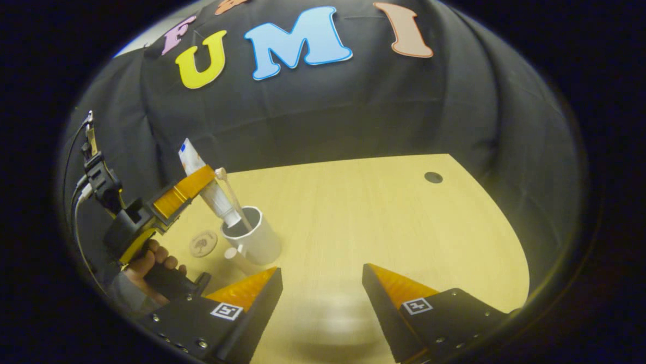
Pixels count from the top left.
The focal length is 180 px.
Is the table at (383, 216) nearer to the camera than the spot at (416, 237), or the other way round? The spot at (416, 237).
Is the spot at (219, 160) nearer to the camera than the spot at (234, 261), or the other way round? The spot at (234, 261).
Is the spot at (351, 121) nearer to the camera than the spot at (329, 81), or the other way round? The spot at (329, 81).
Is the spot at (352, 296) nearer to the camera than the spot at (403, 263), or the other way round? The spot at (352, 296).
